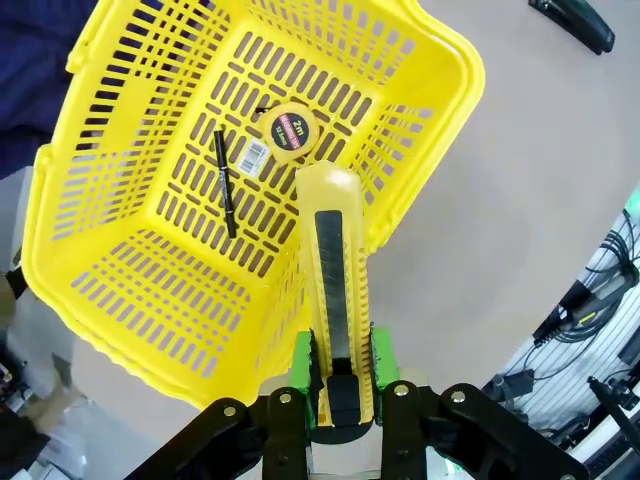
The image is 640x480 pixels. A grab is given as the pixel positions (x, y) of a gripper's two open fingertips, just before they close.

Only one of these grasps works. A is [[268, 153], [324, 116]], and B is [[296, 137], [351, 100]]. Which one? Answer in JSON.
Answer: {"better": "A", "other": "finger_hits_object"}

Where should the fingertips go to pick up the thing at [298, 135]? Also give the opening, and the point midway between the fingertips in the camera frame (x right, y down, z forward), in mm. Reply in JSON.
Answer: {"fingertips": [[285, 94], [297, 170]], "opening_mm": 85, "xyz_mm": [-30, -121, 382]}

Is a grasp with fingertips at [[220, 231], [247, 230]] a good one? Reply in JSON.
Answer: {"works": false, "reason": "off_balance"}

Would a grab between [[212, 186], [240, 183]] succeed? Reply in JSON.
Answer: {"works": true}

